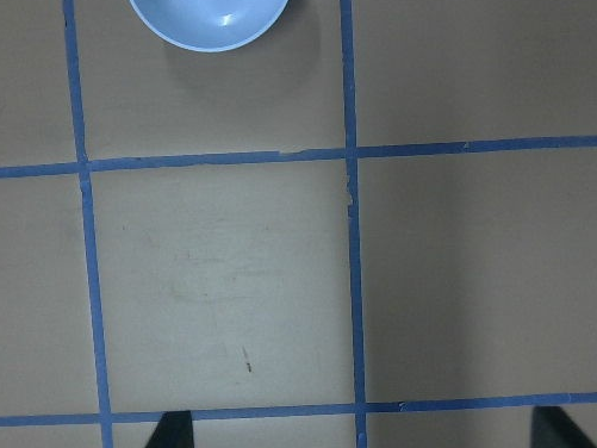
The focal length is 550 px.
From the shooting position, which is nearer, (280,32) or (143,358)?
(280,32)

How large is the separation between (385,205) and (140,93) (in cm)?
24.1

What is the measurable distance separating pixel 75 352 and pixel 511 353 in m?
0.409

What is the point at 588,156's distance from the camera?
487 mm

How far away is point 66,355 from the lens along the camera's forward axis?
527 millimetres

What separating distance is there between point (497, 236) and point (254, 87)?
0.843 ft

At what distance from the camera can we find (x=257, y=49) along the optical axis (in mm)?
488

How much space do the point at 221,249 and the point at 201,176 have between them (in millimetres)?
68

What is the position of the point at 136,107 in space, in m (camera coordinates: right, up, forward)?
(-0.144, 0.104, 0.498)

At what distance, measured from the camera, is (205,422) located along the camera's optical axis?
52.9cm

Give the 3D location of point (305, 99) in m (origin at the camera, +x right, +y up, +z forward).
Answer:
(0.006, 0.111, 0.491)

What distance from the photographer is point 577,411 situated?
51.4cm

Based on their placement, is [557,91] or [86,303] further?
[86,303]

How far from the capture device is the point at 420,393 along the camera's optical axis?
519mm

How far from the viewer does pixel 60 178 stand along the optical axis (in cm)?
50.8

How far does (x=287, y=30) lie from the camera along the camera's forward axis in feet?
1.591

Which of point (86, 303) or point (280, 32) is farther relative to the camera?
point (86, 303)

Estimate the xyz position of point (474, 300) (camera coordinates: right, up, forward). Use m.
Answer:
(0.163, -0.071, 0.506)

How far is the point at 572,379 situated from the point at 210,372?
341 millimetres

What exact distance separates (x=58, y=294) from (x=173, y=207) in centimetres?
13.6

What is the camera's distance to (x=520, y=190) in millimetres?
492
